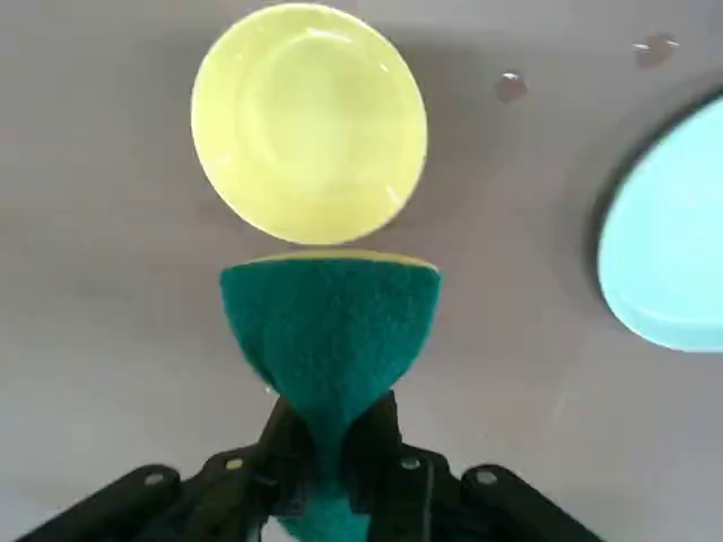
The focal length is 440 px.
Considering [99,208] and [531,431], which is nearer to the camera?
[99,208]

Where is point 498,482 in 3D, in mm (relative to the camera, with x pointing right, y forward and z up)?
(29, 95, -45)

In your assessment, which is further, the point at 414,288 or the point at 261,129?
the point at 261,129

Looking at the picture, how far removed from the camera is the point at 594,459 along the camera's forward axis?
0.402 metres

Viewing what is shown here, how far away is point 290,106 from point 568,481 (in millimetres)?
419

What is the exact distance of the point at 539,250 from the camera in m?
0.294

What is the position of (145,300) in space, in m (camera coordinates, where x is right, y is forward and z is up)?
(-0.170, 0.337, -0.020)

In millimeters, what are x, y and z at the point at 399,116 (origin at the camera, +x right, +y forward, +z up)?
(19, 236, 86)

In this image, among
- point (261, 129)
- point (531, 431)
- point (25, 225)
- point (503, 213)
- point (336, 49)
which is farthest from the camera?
point (531, 431)

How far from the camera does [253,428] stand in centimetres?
40.8

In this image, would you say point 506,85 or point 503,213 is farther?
point 503,213

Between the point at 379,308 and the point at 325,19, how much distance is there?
15.2 cm

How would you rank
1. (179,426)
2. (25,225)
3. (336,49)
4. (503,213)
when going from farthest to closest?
(179,426)
(25,225)
(503,213)
(336,49)

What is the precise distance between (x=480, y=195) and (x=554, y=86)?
0.239 feet

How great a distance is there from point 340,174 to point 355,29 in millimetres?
84

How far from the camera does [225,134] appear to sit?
0.239m

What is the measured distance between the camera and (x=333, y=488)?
4.80 inches

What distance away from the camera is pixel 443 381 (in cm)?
36.2

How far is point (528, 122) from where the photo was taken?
25.2cm

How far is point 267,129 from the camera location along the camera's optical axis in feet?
0.839

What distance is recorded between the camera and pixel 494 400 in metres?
0.370

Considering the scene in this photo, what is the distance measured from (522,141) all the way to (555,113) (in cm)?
2.3
